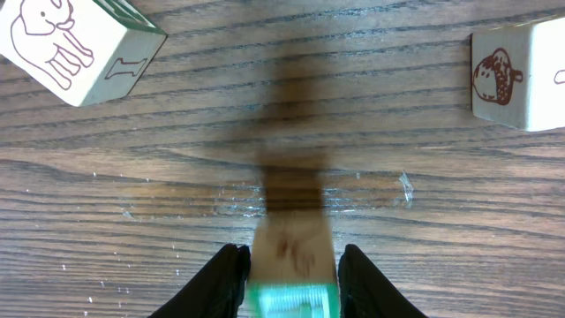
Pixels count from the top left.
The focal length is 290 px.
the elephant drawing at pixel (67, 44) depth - 8.1 centimeters
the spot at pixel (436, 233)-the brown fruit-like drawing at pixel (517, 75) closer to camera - the brown fruit-like drawing at pixel (517, 75)
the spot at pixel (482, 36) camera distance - 9.7 centimeters
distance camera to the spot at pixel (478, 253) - 13.3 centimeters
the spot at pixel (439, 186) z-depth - 12.4 centimeters
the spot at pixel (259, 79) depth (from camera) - 11.2 centimeters
